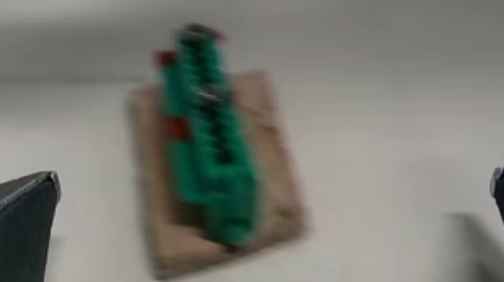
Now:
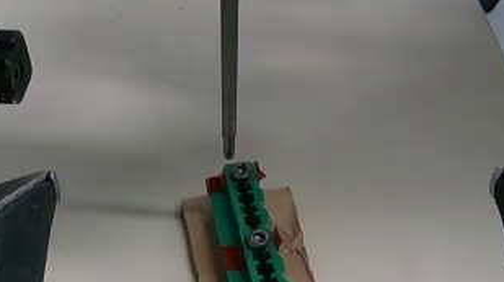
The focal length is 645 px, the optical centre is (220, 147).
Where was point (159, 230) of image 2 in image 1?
[102, 124]
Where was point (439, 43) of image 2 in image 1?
out of view
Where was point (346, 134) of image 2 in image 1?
[335, 20]
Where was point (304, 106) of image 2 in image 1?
out of view
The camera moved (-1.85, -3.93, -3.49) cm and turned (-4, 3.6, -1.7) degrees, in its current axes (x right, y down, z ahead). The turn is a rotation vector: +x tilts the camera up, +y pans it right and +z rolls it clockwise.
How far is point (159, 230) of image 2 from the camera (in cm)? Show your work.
In image 1: (102, 124)
Lens distortion: small
Without the rotation = (102, 124) rotated by (4, -3.6, 1.7) degrees = (60, 74)
Shift in y = 74 - 230 = -156 px
Pixels from centre = 74 - 147 = -73 px
Depth = (focal length * move down - pixels from centre * move ahead) / shift = (645 * (-3.93) - (-73) * (-3.49)) / (-156) = (-2534.85 - 254.77) / (-156) = -2789.62 / (-156) = 17.9 cm
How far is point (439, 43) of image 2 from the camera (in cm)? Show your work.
In image 1: out of view, so can't triangulate
Depth ≈ 22.9 cm
